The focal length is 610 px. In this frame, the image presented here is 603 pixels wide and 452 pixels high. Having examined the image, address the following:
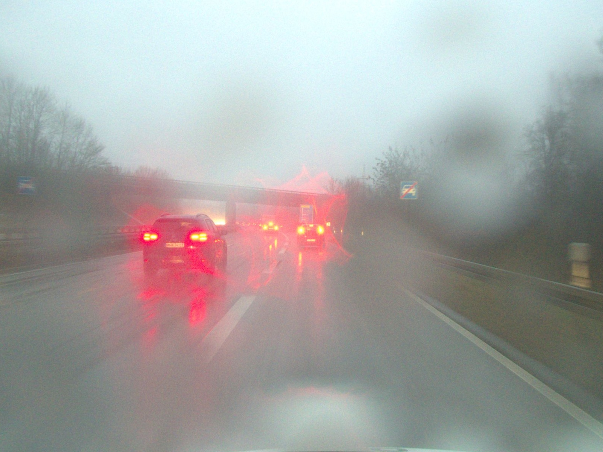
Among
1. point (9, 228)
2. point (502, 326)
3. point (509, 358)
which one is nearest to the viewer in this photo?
point (509, 358)

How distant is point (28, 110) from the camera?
2201cm

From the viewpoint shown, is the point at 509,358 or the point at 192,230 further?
the point at 192,230

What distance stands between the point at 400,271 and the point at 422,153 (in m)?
4.09

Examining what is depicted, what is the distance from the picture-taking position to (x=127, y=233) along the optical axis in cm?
1472

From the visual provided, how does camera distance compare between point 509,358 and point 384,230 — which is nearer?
point 509,358

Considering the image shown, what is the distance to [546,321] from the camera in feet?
29.3

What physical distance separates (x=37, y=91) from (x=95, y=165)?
10.2 ft

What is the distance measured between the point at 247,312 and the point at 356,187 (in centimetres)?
1222

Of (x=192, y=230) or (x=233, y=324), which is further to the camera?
(x=192, y=230)

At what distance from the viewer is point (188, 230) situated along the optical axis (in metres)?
15.0

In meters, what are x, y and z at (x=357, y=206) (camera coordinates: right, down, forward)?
(2.02, -0.66, 21.99)

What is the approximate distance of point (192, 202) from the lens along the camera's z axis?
15.1 metres

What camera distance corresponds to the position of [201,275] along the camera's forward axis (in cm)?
1516

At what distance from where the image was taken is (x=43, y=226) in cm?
2234

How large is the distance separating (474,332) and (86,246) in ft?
58.3

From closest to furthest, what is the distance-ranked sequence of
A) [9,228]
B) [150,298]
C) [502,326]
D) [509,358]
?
1. [509,358]
2. [502,326]
3. [150,298]
4. [9,228]

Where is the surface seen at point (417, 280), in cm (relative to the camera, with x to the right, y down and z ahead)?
(414, 184, 2166)

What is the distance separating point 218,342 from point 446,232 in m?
15.1

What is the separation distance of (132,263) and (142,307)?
3.56ft

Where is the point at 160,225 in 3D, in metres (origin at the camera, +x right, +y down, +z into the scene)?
(-3.42, -0.02, 14.97)

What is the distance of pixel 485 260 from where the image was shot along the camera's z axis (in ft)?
99.0

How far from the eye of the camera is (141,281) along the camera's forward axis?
14950 mm
